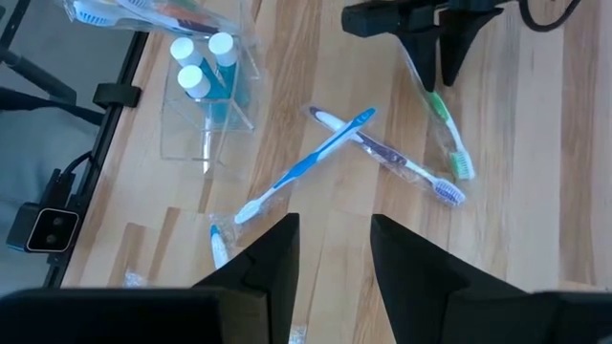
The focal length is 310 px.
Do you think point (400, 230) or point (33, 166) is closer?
point (400, 230)

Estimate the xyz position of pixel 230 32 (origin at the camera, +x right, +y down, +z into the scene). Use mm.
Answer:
(-78, -145, 320)

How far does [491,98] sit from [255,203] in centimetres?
27.5

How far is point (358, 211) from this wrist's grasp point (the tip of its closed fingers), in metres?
0.217

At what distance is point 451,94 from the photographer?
0.339 m

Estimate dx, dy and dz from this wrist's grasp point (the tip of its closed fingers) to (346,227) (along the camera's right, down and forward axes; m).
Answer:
(0.031, 0.037, 0.209)

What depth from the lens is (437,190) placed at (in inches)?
12.15

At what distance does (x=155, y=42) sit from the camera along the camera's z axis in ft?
1.327

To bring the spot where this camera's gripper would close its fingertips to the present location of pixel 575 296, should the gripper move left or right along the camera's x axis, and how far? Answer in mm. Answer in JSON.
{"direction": "right", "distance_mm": 20}

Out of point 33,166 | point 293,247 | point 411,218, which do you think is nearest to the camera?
point 293,247

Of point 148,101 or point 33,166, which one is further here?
point 33,166

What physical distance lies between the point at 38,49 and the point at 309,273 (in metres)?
1.854

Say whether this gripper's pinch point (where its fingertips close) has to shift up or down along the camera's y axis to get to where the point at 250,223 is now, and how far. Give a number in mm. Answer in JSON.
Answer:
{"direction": "down", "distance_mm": 35}

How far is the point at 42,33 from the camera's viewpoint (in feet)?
4.910

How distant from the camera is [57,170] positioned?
1.083 feet

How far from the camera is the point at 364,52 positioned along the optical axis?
0.364m

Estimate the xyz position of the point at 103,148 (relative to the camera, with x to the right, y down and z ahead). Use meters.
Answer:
(-0.246, -0.030, 0.375)

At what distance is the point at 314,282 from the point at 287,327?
0.777ft

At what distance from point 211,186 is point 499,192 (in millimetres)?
301

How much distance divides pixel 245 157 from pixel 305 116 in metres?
0.083

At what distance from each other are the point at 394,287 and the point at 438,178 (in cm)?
25.7

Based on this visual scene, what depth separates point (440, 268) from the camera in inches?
2.62

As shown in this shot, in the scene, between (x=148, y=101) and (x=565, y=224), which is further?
(x=148, y=101)

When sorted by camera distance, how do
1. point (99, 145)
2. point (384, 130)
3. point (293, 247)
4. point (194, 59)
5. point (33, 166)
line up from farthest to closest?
point (33, 166) > point (99, 145) > point (384, 130) > point (194, 59) > point (293, 247)

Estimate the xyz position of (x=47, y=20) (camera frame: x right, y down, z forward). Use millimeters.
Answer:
(-1298, -767, 1546)

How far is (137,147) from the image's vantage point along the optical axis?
1.214ft

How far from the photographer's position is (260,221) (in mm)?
330
